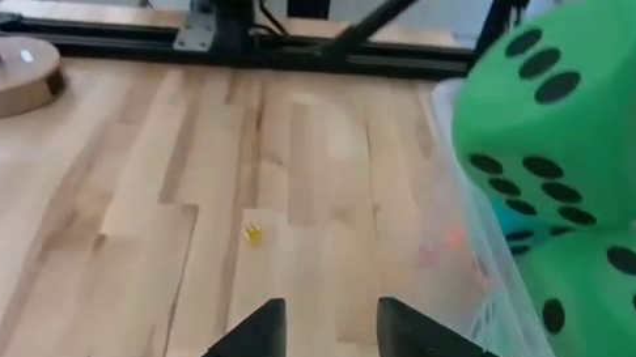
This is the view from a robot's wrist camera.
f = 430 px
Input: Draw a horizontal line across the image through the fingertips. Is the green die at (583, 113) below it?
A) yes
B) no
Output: B
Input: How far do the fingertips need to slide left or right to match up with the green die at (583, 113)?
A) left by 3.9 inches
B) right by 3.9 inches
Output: B
